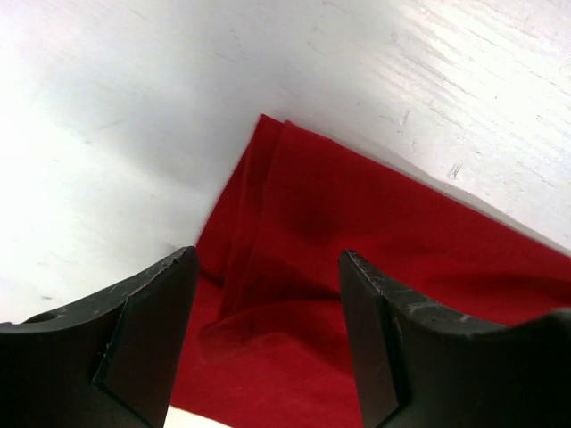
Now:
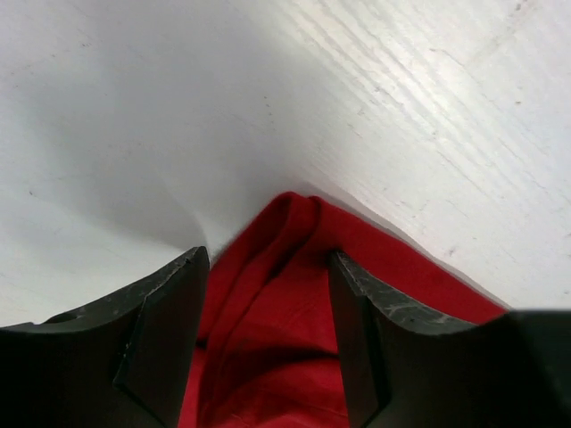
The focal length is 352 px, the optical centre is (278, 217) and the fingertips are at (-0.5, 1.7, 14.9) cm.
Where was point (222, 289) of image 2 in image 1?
[228, 221]
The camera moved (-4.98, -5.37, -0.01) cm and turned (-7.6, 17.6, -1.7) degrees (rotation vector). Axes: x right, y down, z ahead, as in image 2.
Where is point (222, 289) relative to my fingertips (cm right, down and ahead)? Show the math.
Match in image 1: (228, 221)
Lens distortion: small
Without the rotation = (228, 221) rotated by (7.6, -17.6, 1.7) degrees = (108, 168)
Parallax in y = 168 - 289 = -121 px
Pixels from centre = 168 - 217 = -49 px
Depth = (focal length * move down - pixels from centre * move ahead) / parallax = (352 * (-5.37) - (-49) * (-0.01)) / (-121) = (-1890.24 - 0.49) / (-121) = -1890.73 / (-121) = 15.6 cm
Right of the camera = (x - centre x) * depth / focal length = (222 - 278) * 15.6 / 352 = -2.5 cm
Down from the camera = (y - centre y) * depth / focal length = (289 - 217) * 15.6 / 352 = 3.2 cm
Offset = (right, down, depth) - fingertips = (-2.5, 3.2, 15.6) - (-0.5, 1.7, 14.9) = (-2.0, 1.5, 0.7) cm
If I closed now, would that point be between the fingertips? maybe
